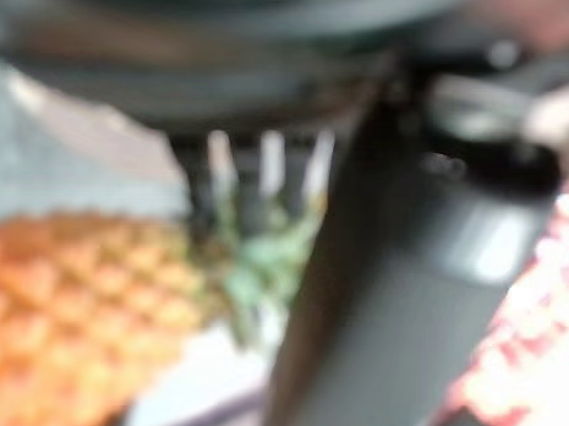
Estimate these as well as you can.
- Range to the spot at pixel (x=268, y=162)? In inches, please.
= 5.7
- How do the spot at pixel (x=513, y=134) and the spot at pixel (x=342, y=389) compare, which is closer to the camera?
= spot at pixel (x=513, y=134)
- What's the straight distance from the spot at pixel (x=432, y=288) over to the spot at pixel (x=342, y=389)? In inches, please.
= 1.3
- Estimate the real-world distance between the spot at pixel (x=231, y=160) and the spot at pixel (x=229, y=140). In inches, please.
= 0.4
- Can you see whether the spot at pixel (x=284, y=269) or the spot at pixel (x=229, y=140) is farther from the camera?
= spot at pixel (x=284, y=269)
- Compare the depth of the spot at pixel (x=432, y=288) and the spot at pixel (x=231, y=160); which is closer to the camera?
= spot at pixel (x=432, y=288)
